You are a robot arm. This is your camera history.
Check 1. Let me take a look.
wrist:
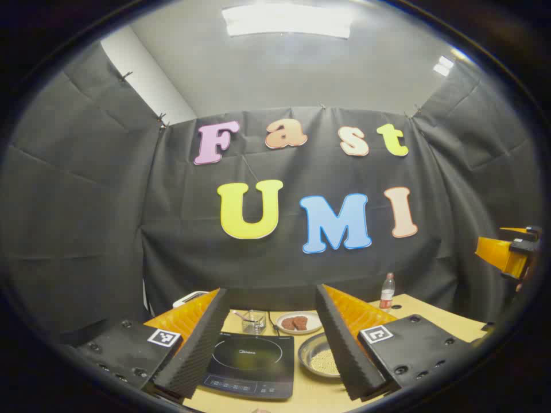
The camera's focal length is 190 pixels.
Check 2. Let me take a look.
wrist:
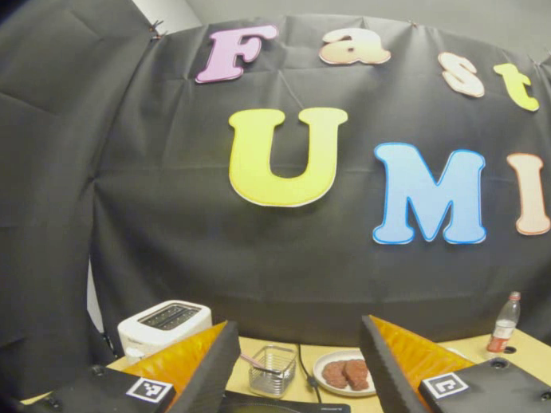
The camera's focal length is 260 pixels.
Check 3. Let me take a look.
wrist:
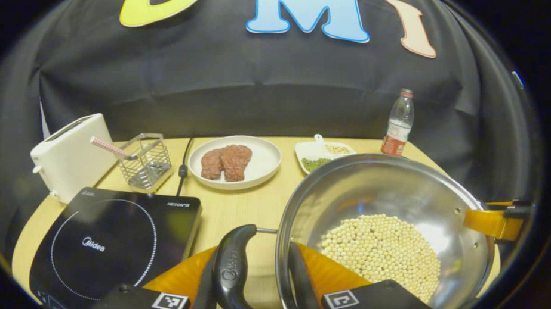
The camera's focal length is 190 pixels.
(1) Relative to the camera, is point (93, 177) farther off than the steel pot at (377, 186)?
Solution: Yes
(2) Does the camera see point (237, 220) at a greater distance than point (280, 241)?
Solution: Yes
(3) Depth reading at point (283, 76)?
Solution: About 0.425 m.
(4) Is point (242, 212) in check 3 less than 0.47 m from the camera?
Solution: Yes
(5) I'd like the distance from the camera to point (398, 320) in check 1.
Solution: Depth: 0.064 m.
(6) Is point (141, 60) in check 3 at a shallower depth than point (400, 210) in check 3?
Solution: No
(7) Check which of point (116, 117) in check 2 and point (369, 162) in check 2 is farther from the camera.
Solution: Point (116, 117) in check 2 is deeper.
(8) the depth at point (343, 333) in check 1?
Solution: Around 0.071 m.
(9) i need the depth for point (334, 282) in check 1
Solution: Maybe 0.819 m.
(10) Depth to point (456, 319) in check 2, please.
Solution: Approximately 0.551 m.
